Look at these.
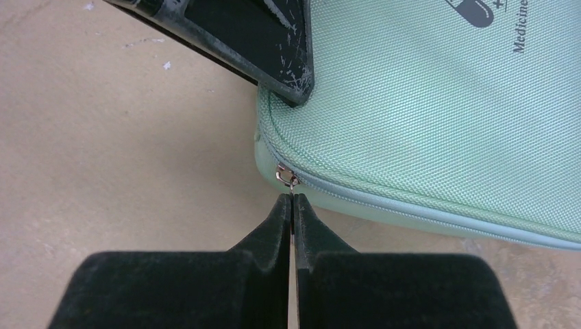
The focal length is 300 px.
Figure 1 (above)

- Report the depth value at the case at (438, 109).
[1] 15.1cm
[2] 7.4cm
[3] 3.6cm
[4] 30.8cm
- 1
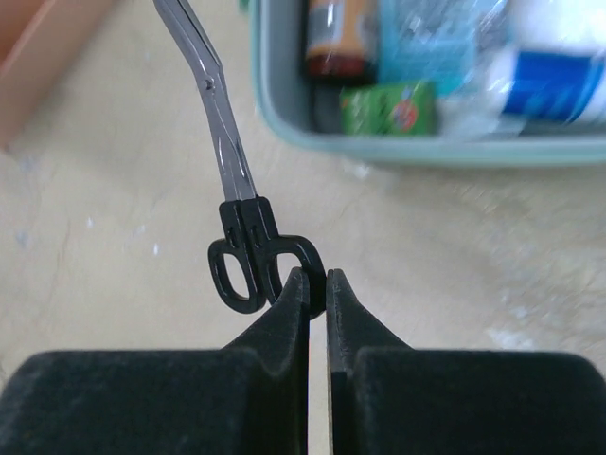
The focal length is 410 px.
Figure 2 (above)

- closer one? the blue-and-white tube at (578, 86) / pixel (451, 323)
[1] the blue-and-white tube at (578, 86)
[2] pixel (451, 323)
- 1
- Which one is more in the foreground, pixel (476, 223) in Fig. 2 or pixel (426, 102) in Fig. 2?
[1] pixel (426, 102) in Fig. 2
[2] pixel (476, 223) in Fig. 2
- 1
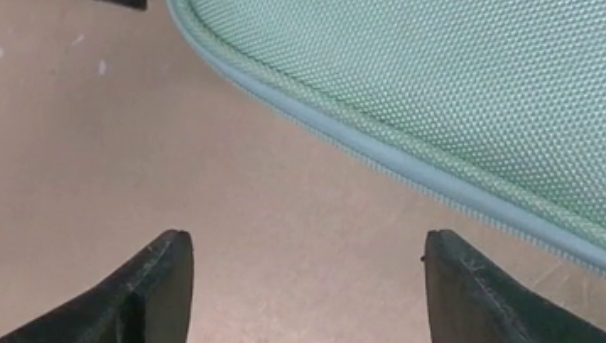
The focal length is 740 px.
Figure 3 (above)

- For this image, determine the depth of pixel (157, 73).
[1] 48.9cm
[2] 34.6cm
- 2
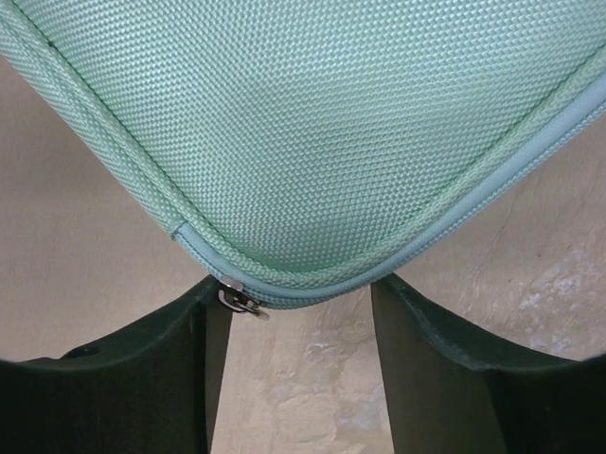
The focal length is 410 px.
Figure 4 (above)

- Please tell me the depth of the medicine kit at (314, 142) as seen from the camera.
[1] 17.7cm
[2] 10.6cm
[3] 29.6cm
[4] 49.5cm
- 2
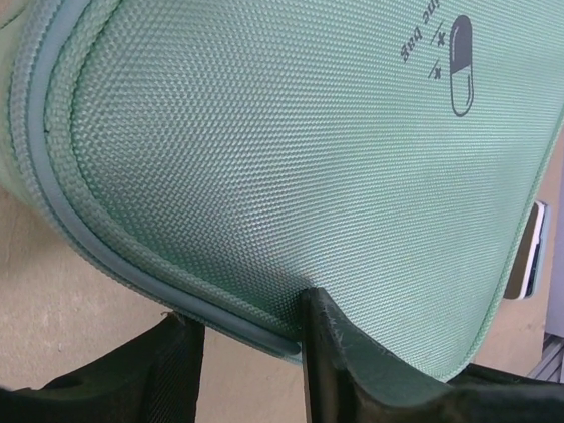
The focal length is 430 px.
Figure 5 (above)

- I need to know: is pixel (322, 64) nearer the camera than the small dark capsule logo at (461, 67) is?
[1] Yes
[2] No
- 1
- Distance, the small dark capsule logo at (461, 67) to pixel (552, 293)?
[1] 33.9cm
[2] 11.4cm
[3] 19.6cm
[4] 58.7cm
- 4
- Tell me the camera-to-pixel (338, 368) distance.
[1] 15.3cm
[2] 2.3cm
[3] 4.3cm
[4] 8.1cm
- 4
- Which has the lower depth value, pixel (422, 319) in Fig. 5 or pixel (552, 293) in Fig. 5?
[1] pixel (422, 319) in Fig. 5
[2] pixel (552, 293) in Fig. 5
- 1
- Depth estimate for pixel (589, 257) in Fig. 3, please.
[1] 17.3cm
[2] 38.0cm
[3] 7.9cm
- 1
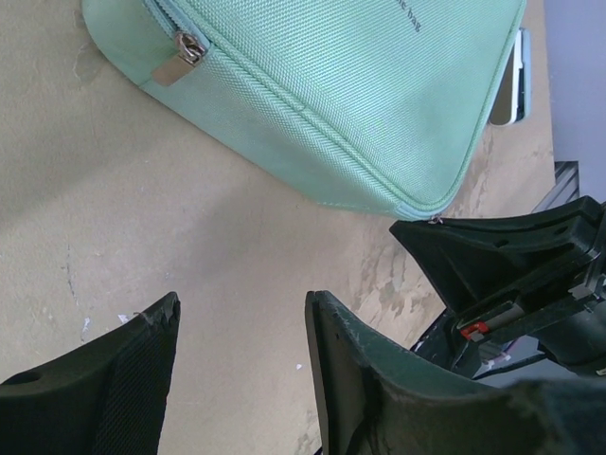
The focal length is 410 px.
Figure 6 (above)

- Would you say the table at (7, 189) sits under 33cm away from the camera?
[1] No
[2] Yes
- 2
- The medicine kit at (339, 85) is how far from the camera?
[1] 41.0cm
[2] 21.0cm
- 2
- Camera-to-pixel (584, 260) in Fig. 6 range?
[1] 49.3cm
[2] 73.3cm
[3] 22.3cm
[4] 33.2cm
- 3
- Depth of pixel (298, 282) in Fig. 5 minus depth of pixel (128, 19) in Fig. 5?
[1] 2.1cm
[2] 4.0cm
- 2
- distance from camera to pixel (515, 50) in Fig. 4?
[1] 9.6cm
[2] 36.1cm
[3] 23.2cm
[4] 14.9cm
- 1
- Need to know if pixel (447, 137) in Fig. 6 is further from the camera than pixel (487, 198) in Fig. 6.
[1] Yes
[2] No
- 2
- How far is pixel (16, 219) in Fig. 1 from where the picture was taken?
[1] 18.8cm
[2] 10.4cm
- 1
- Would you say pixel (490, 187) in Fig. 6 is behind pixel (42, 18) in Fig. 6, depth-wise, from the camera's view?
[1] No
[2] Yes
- 2
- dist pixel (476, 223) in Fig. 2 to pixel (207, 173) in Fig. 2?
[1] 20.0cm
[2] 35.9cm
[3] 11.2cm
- 1
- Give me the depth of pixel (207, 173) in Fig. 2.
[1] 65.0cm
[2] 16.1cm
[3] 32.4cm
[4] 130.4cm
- 3
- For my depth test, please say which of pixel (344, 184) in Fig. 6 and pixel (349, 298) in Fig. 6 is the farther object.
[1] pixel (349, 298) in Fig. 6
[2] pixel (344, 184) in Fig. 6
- 1
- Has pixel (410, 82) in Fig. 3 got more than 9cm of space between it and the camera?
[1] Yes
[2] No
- 1
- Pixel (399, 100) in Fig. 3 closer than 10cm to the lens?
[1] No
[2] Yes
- 1
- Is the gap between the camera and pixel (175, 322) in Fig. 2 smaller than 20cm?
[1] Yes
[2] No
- 2
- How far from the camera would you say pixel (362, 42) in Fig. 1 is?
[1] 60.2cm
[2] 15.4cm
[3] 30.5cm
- 2
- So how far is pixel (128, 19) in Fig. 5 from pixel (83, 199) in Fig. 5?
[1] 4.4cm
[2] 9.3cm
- 1
